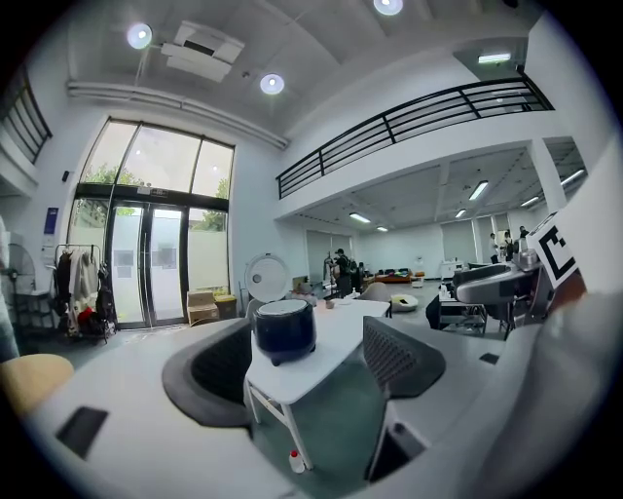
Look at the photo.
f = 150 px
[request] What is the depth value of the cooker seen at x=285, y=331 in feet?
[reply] around 1.8 feet
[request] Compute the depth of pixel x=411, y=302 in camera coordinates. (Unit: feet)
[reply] around 12.3 feet
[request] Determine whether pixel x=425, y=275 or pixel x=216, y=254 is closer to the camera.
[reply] pixel x=216, y=254
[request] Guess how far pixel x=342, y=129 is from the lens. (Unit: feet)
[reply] around 10.1 feet
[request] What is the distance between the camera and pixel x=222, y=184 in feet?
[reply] around 11.7 feet
